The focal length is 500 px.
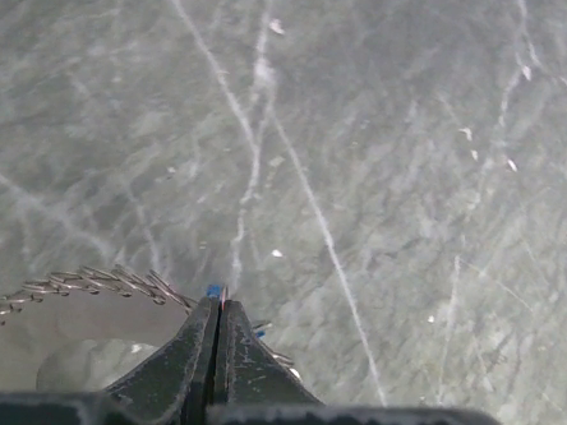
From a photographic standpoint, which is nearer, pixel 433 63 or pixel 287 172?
pixel 287 172

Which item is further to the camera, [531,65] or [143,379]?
[531,65]

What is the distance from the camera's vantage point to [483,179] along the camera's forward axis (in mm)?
351

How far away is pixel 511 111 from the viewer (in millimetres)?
374

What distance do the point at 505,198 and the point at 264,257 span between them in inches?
7.10

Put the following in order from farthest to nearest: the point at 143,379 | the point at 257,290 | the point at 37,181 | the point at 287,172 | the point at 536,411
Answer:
the point at 536,411 → the point at 287,172 → the point at 257,290 → the point at 37,181 → the point at 143,379

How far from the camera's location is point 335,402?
7.5 cm

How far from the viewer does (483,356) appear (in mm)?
322

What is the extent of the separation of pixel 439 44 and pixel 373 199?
0.128 meters

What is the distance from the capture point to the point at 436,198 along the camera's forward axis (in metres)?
0.334

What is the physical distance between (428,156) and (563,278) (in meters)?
0.132

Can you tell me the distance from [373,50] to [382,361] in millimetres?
199

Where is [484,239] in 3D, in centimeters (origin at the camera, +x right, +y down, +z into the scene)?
(13.3, 1.8, 34.1)

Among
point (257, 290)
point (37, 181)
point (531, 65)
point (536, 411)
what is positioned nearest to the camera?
point (37, 181)

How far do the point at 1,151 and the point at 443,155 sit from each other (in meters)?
0.267

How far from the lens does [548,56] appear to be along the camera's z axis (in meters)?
0.399

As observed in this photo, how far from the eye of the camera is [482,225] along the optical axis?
1.125ft

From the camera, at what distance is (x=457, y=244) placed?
332mm

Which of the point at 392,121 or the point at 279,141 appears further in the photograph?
the point at 392,121

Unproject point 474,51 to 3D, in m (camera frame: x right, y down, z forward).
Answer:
(0.134, -0.113, 0.373)

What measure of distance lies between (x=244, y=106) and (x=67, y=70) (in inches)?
3.92

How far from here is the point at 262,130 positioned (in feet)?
0.981

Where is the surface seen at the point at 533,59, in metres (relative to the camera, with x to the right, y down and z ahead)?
(0.184, -0.112, 0.392)
